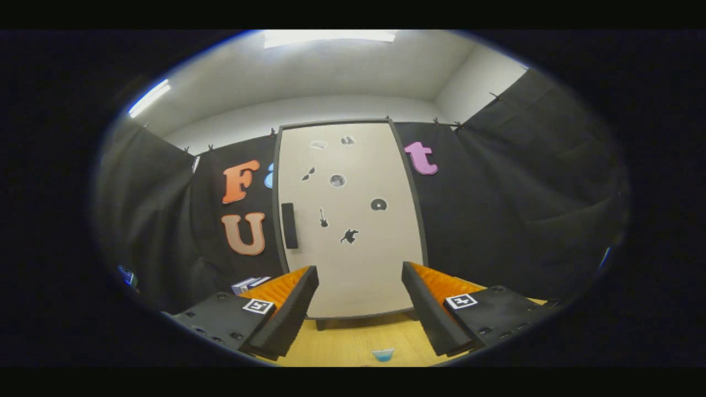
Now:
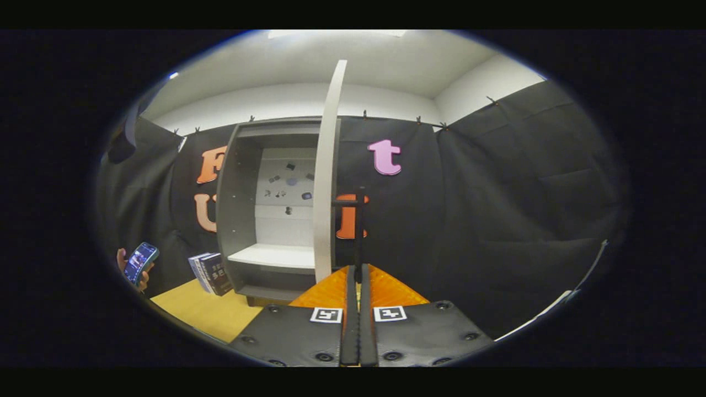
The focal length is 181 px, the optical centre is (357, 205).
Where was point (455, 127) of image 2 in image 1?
[469, 124]
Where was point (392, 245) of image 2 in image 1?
[446, 242]
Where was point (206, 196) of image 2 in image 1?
[236, 217]
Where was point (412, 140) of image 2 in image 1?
[437, 140]
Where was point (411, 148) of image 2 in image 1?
[438, 147]
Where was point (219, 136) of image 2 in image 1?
[237, 153]
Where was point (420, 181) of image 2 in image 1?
[456, 177]
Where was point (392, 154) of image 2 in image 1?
[426, 155]
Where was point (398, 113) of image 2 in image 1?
[406, 119]
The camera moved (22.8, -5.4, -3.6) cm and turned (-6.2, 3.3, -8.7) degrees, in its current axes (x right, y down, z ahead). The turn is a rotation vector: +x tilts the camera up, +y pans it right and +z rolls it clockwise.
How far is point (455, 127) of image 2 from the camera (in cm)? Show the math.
Same point in image 1: (469, 124)
Lens distortion: too large to triangulate
Estimated depth ~ 115.5 cm
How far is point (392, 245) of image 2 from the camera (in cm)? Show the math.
Same point in image 1: (446, 242)
Lens distortion: too large to triangulate
Estimated depth ~ 105.9 cm
